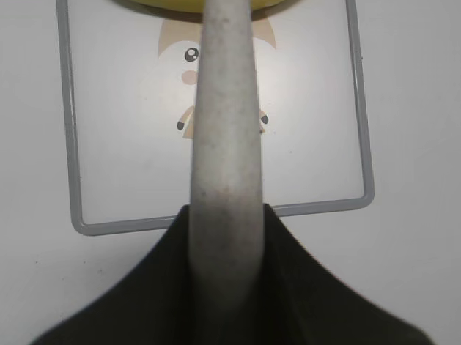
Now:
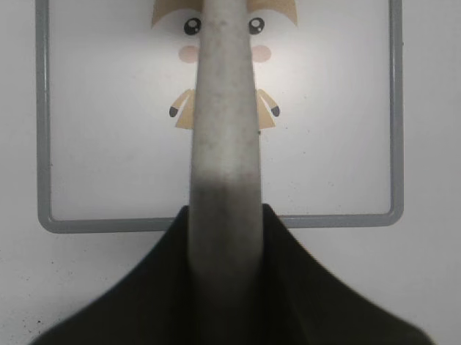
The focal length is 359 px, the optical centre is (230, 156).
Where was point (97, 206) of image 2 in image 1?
[121, 209]
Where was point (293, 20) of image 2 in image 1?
[272, 44]
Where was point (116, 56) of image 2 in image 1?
[129, 83]
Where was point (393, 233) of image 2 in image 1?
[368, 212]
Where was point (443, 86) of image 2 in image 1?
[397, 89]
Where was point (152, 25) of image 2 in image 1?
[159, 54]
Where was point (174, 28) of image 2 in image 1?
[176, 56]
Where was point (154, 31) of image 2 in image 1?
[160, 59]
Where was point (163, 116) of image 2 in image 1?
[172, 130]
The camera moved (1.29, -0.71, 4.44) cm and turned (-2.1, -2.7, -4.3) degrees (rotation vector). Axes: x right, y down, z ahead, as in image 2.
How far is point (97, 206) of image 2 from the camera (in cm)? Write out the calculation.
In image 1: (121, 209)
Lens distortion: small
Without the rotation = (121, 209) rotated by (2.1, 2.7, 4.3) degrees = (137, 187)
Parallax in x = 137 - 97 = 40 px
Pixels from centre = 137 - 230 = -93 px
Depth = (focal length × move right - pixels from centre × move ahead) / parallax = (359 × 1.29 - (-93) × 4.44) / 40 = (463.11 - (-412.92)) / 40 = 876.03 / 40 = 21.9 cm
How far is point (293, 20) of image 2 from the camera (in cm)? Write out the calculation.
In image 1: (272, 44)
Lens distortion: small
Without the rotation = (272, 44) rotated by (2.1, 2.7, 4.3) degrees = (299, 33)
Parallax in y = 33 - 20 = 13 px
Pixels from centre = 33 - 156 = -123 px
Depth = (focal length × move down - pixels from centre × move ahead) / parallax = (359 × (-0.71) - (-123) × 4.44) / 13 = (-254.89 - (-546.12)) / 13 = 291.23 / 13 = 22.4 cm
